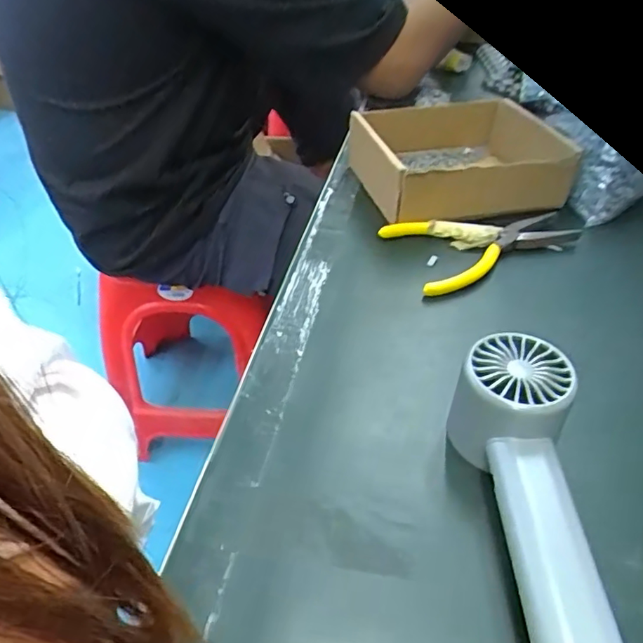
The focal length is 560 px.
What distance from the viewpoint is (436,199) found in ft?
1.542

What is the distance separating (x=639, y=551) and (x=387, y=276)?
25.8 cm

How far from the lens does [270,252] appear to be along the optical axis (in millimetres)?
842

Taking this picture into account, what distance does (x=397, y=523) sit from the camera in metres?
0.274

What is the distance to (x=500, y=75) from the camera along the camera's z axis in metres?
0.793

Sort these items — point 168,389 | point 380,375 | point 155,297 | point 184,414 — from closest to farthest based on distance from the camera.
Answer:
point 380,375 < point 155,297 < point 184,414 < point 168,389

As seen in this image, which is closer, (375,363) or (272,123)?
(375,363)

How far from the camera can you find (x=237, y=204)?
2.707 ft

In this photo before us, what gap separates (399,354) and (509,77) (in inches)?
23.26

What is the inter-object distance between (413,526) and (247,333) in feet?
2.445

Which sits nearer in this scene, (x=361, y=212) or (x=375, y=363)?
(x=375, y=363)

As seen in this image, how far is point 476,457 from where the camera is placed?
29.1 centimetres

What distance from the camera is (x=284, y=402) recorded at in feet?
1.081

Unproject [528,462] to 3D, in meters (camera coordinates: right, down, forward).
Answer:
(0.099, 0.067, 0.266)

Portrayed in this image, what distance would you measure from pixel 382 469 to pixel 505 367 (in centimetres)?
8.3

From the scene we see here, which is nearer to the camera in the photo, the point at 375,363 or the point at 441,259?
the point at 375,363

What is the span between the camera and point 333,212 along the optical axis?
0.514 m

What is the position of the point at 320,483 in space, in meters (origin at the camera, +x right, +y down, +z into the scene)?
(-0.001, 0.082, 0.285)

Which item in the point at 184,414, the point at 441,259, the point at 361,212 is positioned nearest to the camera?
the point at 441,259

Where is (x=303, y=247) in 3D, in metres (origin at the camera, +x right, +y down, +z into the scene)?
(-0.015, -0.061, 0.461)

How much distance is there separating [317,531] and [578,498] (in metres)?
0.229

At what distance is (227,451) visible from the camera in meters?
0.303

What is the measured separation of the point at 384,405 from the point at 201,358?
1.201 meters
